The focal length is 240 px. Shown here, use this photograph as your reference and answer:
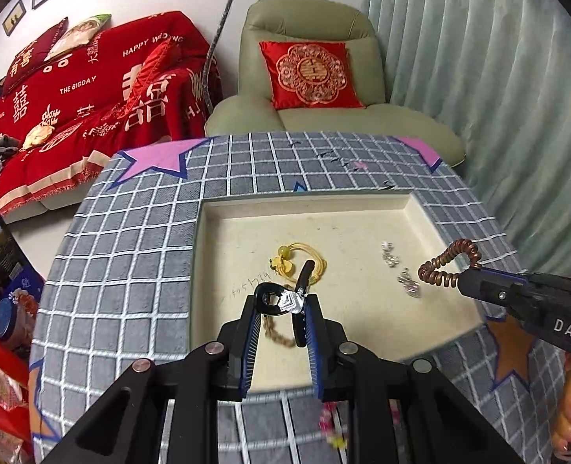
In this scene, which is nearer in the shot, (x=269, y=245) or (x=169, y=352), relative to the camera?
(x=169, y=352)

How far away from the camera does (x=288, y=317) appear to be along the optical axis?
220 millimetres

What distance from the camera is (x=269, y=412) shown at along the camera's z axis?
160 mm

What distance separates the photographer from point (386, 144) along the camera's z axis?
0.502 meters

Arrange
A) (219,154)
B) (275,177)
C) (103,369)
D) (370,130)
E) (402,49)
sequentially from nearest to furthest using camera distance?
(103,369) < (275,177) < (219,154) < (370,130) < (402,49)

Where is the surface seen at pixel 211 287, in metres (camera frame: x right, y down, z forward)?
(-0.076, 0.056, 0.235)

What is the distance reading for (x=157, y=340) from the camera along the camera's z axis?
19.3cm

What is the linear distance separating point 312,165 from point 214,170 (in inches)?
6.50

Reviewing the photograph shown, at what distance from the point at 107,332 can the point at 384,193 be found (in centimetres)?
38.3

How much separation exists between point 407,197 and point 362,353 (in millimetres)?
305

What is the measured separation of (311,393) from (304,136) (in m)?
0.458

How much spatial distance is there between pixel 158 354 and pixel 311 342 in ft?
0.574

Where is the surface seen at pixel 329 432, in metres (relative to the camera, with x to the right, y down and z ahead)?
(0.037, 0.164, 0.147)

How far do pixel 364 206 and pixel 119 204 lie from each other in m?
0.374

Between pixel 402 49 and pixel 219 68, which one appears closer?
pixel 402 49

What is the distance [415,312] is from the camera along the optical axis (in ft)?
0.746

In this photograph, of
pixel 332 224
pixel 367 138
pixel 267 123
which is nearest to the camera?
pixel 332 224

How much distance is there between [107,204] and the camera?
1.039 ft

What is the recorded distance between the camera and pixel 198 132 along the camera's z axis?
78.9cm

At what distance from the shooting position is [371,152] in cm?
46.2

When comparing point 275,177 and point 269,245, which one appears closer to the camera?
point 269,245

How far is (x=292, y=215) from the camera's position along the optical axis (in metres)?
0.312

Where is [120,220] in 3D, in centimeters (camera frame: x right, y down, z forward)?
(-24.1, -1.9, 29.6)
